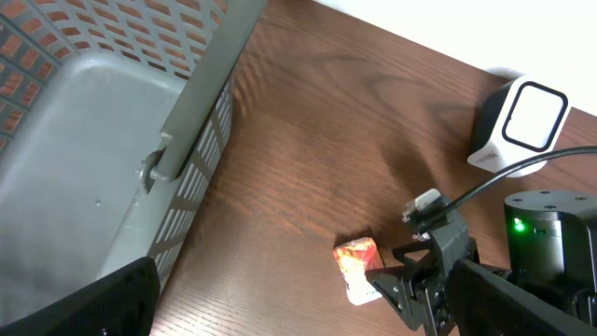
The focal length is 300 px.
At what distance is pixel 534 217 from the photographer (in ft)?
0.72

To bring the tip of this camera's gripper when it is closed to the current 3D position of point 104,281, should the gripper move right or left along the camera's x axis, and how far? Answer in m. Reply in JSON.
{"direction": "left", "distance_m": 0.049}

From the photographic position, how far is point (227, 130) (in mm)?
368

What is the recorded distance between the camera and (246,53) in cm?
46.1

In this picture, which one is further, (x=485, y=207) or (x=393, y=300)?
(x=485, y=207)

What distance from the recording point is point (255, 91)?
0.45 meters

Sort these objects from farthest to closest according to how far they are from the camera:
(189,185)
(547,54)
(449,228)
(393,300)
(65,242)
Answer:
1. (547,54)
2. (65,242)
3. (393,300)
4. (449,228)
5. (189,185)

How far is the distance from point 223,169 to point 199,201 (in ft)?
0.22

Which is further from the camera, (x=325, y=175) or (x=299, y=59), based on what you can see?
(x=299, y=59)

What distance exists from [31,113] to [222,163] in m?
0.24

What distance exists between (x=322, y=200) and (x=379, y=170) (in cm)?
9.7

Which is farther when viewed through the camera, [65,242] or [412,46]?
[412,46]

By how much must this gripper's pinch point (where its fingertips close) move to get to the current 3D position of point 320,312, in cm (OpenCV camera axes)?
(2.6, 15.6, 30.4)

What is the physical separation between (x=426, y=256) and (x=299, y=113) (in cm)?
25.8

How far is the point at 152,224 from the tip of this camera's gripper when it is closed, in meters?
0.09

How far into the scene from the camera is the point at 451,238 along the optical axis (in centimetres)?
29.0

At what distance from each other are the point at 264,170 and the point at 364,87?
0.20 meters

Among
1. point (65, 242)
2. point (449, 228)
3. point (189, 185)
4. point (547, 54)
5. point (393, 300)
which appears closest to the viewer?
point (189, 185)

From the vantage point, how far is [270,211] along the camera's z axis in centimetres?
41.8

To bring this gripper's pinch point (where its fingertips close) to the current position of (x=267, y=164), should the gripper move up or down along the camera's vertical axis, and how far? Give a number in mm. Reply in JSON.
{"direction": "up", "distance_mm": 39}

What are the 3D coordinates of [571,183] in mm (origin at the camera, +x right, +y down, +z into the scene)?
(431, 24, 477)

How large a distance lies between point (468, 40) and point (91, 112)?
21.49 inches

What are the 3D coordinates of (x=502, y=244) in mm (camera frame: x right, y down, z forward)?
(299, 112, 446)

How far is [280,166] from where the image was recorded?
43.2cm

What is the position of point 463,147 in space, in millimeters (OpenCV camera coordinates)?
(252, -32, 470)

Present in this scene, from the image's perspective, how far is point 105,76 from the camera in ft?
1.33

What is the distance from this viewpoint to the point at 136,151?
0.39 metres
